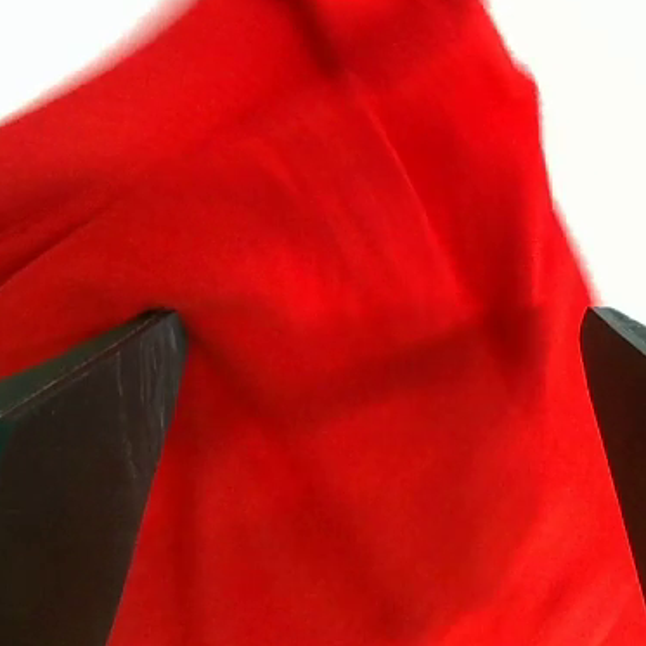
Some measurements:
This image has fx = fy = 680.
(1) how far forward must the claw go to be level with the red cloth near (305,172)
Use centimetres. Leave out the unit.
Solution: 2
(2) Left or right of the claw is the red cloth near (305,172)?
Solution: left
